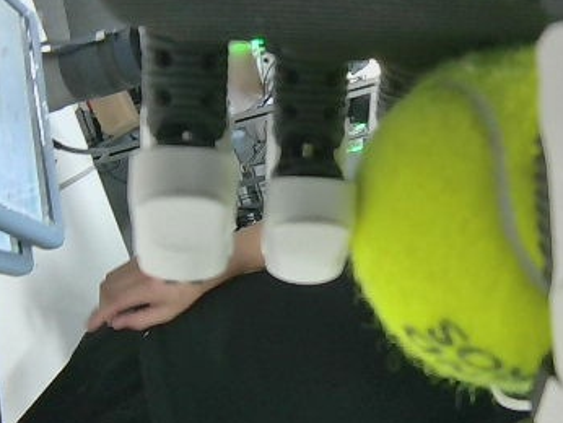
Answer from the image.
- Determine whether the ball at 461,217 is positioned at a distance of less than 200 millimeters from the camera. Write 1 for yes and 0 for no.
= 1
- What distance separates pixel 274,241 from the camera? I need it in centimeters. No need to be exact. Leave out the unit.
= 14
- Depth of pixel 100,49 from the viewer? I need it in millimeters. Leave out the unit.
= 1006
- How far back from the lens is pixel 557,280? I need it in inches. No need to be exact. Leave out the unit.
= 3
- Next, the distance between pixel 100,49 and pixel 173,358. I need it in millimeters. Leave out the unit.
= 413
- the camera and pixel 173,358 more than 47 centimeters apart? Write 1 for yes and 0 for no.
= 1
